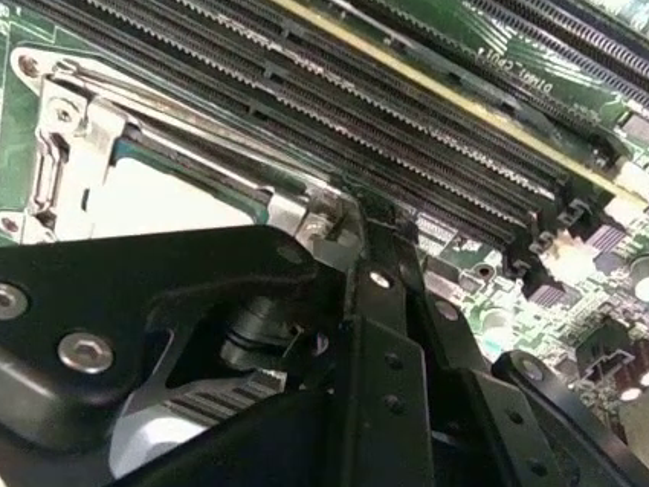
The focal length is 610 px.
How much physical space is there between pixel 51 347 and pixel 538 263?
10.9 cm

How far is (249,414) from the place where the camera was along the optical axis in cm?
7.8

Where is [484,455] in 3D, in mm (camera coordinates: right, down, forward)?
(23, 30, 84)

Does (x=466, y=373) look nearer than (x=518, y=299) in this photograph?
Yes

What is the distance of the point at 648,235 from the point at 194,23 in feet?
0.385

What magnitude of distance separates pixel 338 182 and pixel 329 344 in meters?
0.060

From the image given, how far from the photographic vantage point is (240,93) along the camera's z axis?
142 millimetres

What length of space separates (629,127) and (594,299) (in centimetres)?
5.1

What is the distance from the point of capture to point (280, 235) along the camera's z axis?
0.382ft

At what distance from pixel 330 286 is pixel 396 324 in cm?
1.6

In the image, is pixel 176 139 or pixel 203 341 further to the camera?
pixel 176 139

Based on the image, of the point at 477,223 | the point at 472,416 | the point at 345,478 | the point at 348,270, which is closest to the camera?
the point at 345,478

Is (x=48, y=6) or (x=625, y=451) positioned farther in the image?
(x=48, y=6)

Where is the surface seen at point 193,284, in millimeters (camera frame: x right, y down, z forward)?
(-20, 6, 91)

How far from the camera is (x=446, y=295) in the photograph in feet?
0.530

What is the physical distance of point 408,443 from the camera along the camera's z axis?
7.5cm

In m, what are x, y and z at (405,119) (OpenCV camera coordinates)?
(0.018, -0.028, 0.138)

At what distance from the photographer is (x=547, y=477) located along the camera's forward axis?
80 mm

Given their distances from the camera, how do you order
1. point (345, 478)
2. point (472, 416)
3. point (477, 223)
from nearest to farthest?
point (345, 478)
point (472, 416)
point (477, 223)

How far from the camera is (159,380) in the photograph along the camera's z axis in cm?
9.4

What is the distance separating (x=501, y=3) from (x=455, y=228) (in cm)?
5.8

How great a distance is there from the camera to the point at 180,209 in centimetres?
15.9

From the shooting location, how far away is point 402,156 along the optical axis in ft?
0.471
